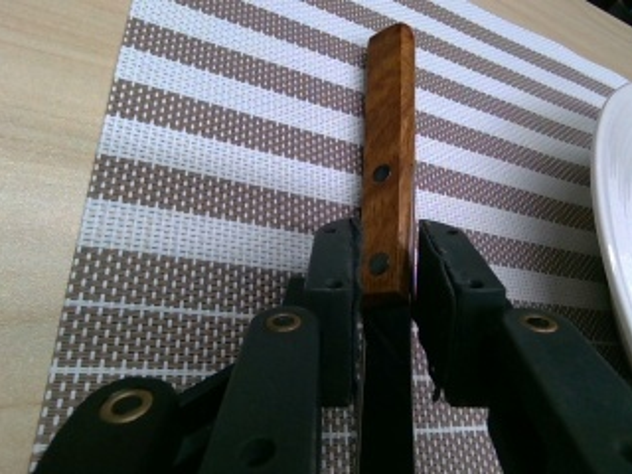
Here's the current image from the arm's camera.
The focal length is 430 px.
Query: In terms of distance to the camera, which is greater: the surface at (x=48, y=313) or the surface at (x=605, y=54)?
Result: the surface at (x=605, y=54)
Query: Of the two, the surface at (x=322, y=216) and the surface at (x=538, y=81), which is closest to the camera?
Result: the surface at (x=322, y=216)
Query: How far do you reckon the surface at (x=538, y=81) is from the surface at (x=48, y=313)?
Result: ~8.4 in
Query: Is the distance from the camera to the surface at (x=68, y=143) greater than the distance to the surface at (x=429, y=176)? (yes/no)
Result: no
